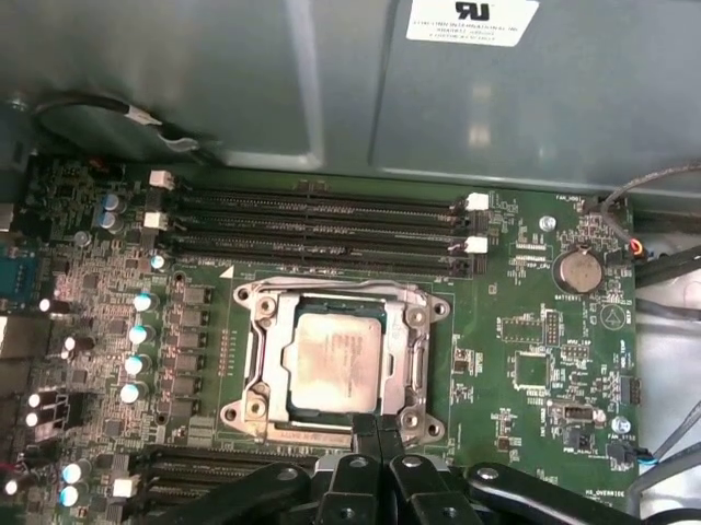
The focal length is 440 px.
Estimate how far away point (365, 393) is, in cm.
19.4
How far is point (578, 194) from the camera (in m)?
0.218
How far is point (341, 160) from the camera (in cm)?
20.2
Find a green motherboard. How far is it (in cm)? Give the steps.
Location: (529, 388)
Edge pixels: (50, 340), (634, 333)
Apparent size = sqrt((634 - 50)^2 + (340 - 333)^2) = 584 px
Real size ≈ 27.9 cm
Depth = focal length * real size / apparent size = 440 * 27.9 / 584 = 21.0 cm
